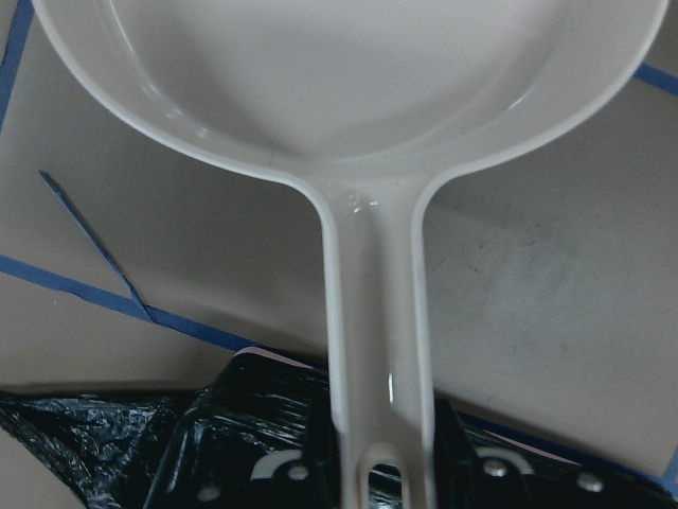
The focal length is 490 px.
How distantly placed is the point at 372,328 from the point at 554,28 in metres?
0.15

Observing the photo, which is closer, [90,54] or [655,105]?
[90,54]

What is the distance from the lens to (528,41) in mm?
204

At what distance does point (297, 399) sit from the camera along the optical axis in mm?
246

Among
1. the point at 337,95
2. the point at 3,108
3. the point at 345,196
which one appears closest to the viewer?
the point at 345,196

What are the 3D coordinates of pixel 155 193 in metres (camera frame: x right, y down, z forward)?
(-0.106, -0.036, 0.280)

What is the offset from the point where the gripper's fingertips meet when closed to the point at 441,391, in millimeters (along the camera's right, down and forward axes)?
(50, 27, 147)

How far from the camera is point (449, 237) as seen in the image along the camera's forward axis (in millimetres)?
293

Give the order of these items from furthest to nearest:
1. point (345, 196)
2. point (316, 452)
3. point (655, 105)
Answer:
1. point (655, 105)
2. point (345, 196)
3. point (316, 452)

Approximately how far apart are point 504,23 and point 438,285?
147mm

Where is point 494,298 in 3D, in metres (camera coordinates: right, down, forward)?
(0.093, 0.026, 0.300)

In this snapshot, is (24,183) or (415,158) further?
(24,183)

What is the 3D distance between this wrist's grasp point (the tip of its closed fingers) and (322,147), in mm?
114

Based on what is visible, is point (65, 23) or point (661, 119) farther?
point (661, 119)

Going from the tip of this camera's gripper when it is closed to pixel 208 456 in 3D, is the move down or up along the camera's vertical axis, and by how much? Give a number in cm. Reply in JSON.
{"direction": "down", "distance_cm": 3.3}

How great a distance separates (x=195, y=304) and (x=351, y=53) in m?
0.17

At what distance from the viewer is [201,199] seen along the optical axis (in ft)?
0.93

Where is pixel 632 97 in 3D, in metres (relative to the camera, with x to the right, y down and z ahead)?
(0.171, -0.094, 0.288)

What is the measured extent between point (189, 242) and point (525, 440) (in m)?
0.24

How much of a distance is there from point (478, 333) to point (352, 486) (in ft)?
0.62

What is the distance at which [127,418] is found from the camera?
0.28 meters

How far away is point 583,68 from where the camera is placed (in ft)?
0.58

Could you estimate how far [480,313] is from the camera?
301mm

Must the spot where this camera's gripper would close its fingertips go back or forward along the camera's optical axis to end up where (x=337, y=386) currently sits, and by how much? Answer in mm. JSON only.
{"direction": "back", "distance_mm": 20}

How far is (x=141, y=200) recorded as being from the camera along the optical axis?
280 millimetres

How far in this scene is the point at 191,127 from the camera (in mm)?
194

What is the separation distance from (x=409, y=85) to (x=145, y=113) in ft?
0.35
